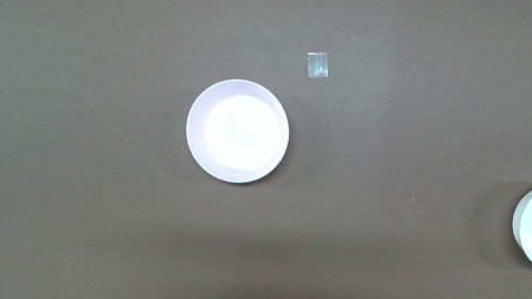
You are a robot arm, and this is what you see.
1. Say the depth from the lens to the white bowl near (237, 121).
54 centimeters
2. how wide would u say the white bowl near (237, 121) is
12 centimeters
